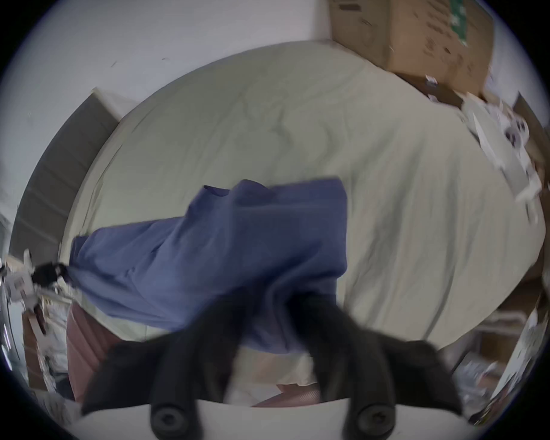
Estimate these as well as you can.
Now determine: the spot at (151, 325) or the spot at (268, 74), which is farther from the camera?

The spot at (268, 74)

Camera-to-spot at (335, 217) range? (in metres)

Roughly 0.15 metres

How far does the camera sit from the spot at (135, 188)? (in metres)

Roughly 0.26 metres

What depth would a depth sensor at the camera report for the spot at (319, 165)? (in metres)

Roughly 0.18 metres

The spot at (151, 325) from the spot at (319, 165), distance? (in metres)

Roughly 0.29 metres

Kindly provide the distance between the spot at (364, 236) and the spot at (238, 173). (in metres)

Roughly 0.16 metres

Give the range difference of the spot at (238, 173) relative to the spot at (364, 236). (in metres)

Roughly 0.06 metres

